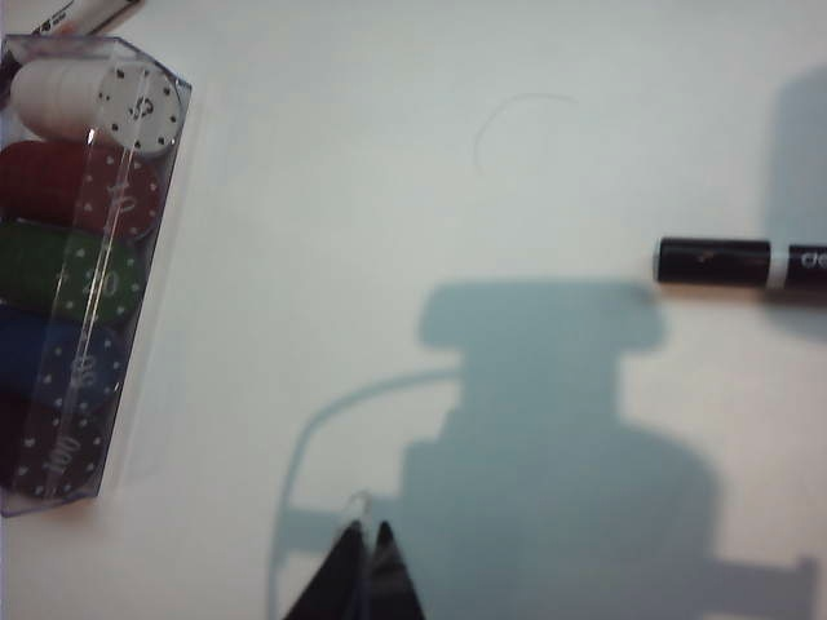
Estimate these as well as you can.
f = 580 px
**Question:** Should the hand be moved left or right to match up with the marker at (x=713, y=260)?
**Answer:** Should be right.

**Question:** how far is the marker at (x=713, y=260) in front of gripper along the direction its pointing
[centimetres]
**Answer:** 10.2 cm in the pointing direction.

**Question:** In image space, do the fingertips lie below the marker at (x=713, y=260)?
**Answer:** Yes.

